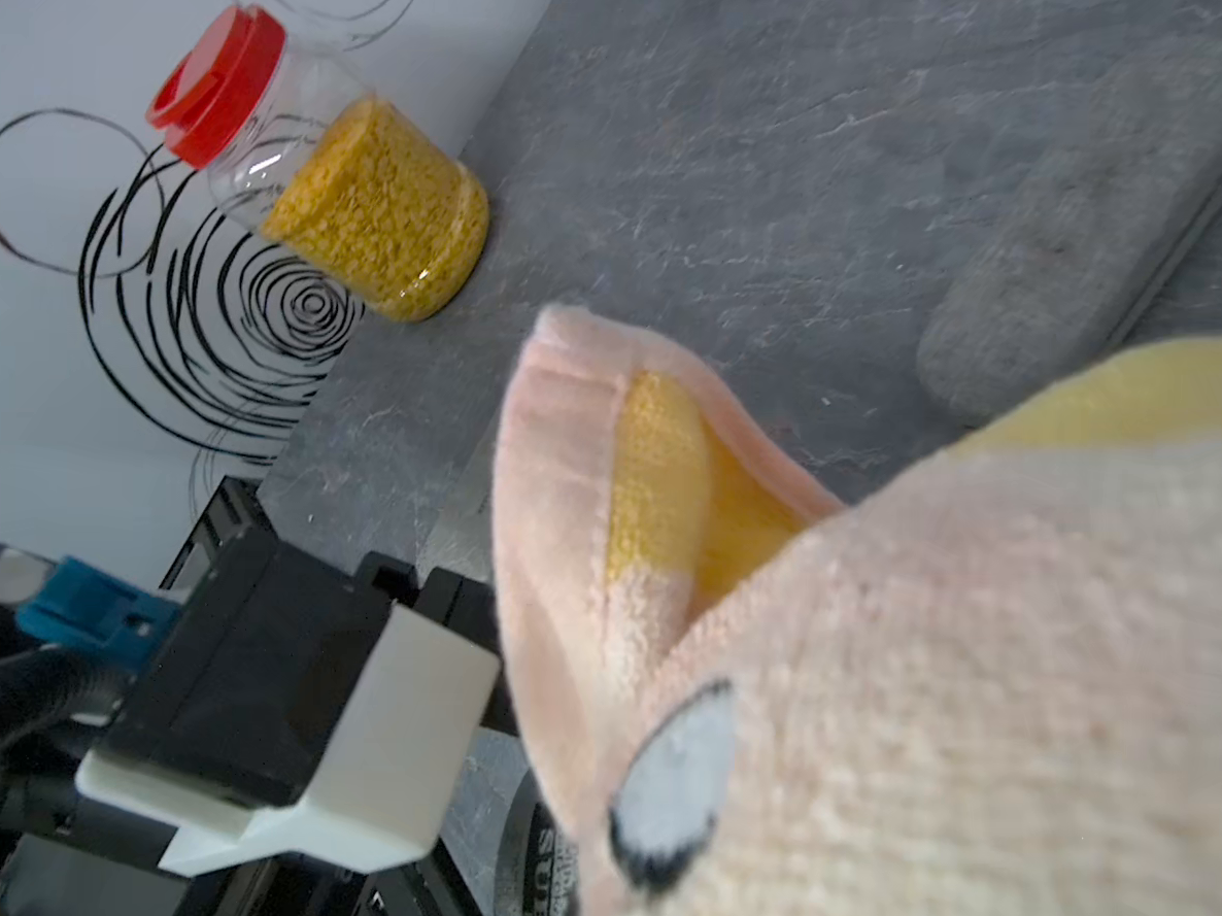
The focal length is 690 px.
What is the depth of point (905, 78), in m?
0.381
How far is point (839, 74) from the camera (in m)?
0.411
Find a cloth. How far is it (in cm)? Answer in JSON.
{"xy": [1157, 751], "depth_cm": 4.7}
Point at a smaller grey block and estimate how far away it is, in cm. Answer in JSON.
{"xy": [1129, 184], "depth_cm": 25.4}
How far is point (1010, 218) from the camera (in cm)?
28.1
